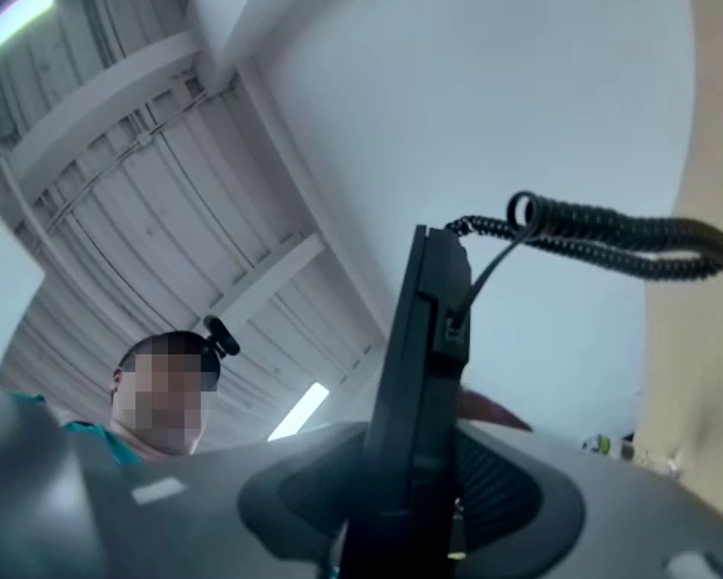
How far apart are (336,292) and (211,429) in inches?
65.26

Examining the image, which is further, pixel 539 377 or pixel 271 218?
pixel 271 218

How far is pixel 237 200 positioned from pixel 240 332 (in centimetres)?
95.4

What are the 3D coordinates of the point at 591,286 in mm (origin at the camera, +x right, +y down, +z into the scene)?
(879, -42, 595)

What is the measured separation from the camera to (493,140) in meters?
0.590

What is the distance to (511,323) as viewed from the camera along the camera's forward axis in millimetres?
1061

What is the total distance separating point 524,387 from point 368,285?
61.91 inches

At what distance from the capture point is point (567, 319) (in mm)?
764

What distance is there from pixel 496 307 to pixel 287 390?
1954 millimetres

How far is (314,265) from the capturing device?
6.530 ft

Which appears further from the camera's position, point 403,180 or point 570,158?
point 403,180

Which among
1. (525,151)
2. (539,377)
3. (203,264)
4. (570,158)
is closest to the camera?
(570,158)

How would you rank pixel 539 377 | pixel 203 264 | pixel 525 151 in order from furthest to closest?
pixel 203 264, pixel 539 377, pixel 525 151

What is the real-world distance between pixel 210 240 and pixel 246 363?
0.975 m

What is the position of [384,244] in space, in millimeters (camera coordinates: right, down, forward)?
(139, -281, 1402)

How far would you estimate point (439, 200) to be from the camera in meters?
0.910

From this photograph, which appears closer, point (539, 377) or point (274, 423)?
point (539, 377)

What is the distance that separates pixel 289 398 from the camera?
2054mm

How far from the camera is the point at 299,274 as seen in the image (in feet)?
6.284

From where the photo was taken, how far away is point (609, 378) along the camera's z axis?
2.345ft

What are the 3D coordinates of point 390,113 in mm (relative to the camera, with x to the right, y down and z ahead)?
(84, -694, 778)

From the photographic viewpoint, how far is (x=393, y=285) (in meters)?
1.667

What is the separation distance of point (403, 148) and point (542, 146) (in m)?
0.528
